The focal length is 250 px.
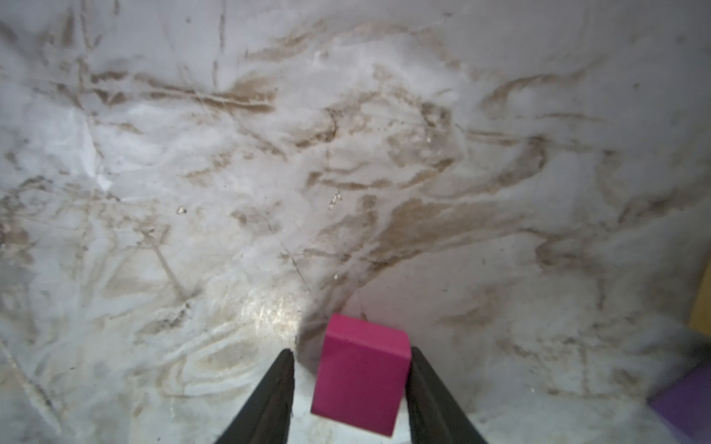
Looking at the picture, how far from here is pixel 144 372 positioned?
112 mm

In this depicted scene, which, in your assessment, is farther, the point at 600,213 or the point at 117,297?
the point at 117,297

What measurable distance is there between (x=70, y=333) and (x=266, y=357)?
0.310 feet

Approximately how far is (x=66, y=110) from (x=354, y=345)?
0.15 metres

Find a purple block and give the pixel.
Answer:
(685, 400)

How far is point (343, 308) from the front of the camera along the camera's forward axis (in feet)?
0.32

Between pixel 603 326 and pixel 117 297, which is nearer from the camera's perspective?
pixel 603 326

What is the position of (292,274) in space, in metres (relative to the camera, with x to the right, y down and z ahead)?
(-0.023, 0.020, 0.100)

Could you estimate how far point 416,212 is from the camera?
9.2cm

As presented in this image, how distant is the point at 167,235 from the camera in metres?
0.10

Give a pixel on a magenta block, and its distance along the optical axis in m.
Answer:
(361, 373), 0.086 m

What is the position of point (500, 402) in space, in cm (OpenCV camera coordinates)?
(5.7, 6.5, 9.5)

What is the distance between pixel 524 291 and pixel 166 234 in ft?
0.47

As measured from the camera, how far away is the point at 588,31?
8.1 centimetres

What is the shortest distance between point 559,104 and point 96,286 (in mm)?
197

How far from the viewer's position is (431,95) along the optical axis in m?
0.09

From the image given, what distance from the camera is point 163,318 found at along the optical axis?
109mm

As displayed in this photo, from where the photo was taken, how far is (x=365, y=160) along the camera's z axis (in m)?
0.09
